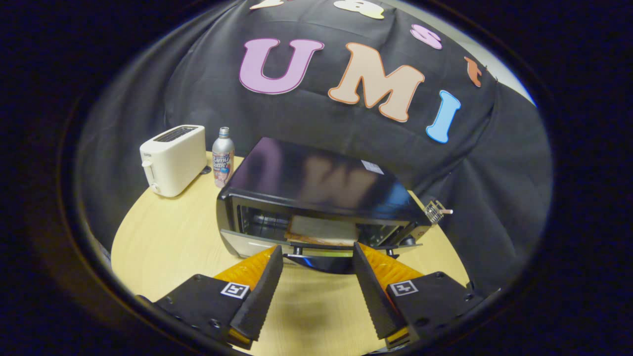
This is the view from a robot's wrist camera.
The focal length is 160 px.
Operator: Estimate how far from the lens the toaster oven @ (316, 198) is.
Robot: 19.6 centimeters
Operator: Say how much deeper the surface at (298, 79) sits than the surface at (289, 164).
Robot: 20.1 centimeters
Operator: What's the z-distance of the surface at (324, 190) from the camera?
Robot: 21.6 centimeters
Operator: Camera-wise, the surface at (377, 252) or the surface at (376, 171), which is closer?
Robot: The surface at (377, 252)
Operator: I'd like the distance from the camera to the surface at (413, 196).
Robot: 74.8 centimeters
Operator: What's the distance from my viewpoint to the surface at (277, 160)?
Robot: 24.9 centimeters
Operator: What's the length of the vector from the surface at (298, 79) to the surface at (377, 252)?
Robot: 60.1 centimeters
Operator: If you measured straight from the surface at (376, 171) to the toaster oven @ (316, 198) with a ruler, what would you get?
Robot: 19.7 centimeters
